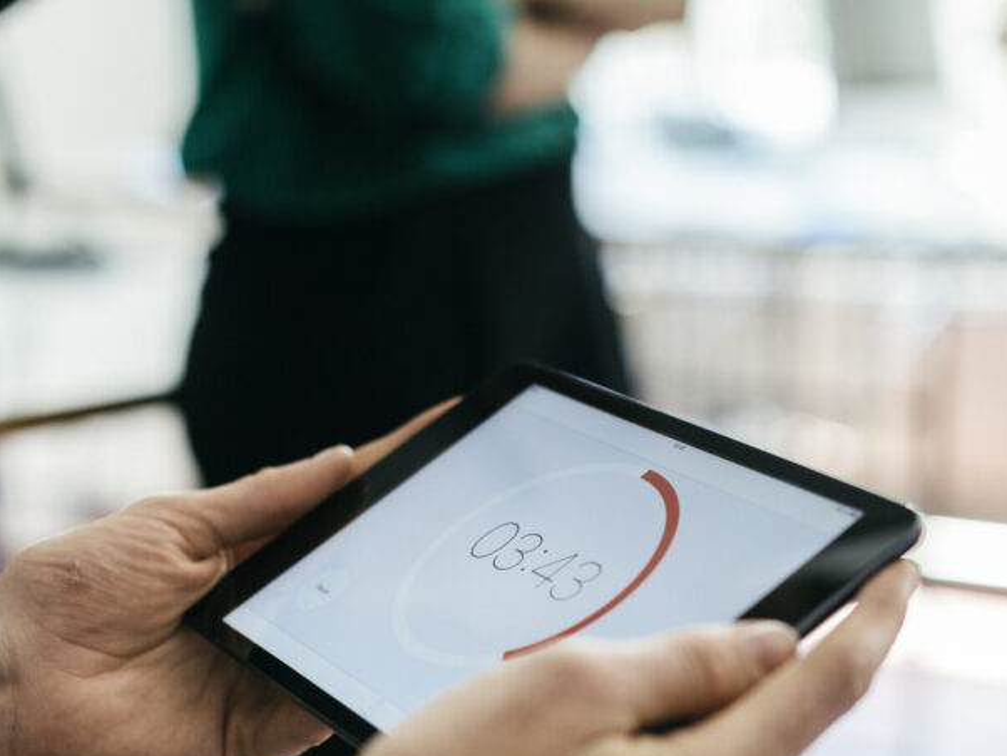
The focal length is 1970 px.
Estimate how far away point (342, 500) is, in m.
0.64
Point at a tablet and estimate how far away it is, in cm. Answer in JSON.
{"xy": [537, 551], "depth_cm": 57.8}
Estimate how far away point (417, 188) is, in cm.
83.7
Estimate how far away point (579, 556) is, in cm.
56.9
